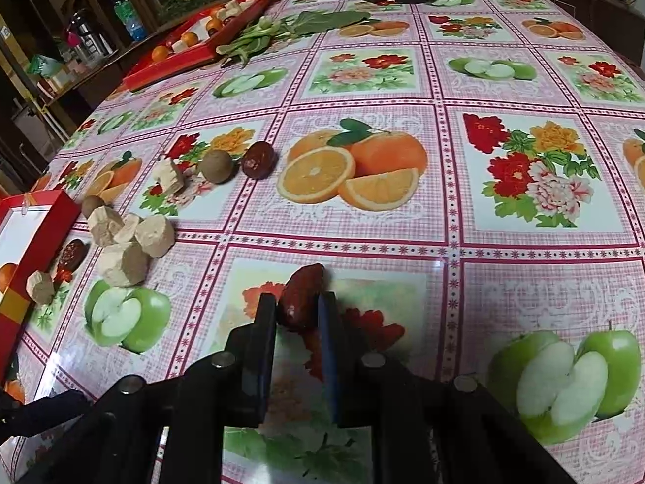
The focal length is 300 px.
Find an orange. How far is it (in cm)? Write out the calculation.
Location: (312, 178)
Edges: (280, 194), (353, 158)
Apparent size = sqrt((353 - 280)^2 + (194 - 158)^2) = 81 px
Actual size: about 4.9 cm
Depth = focal length * actual size / apparent size = 300 * 4.9 / 81 = 18.1 cm
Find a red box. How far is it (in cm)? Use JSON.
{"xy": [145, 72], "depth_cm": 40.2}
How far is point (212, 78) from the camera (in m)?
0.34
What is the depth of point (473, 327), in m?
0.10
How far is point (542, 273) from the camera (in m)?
0.10
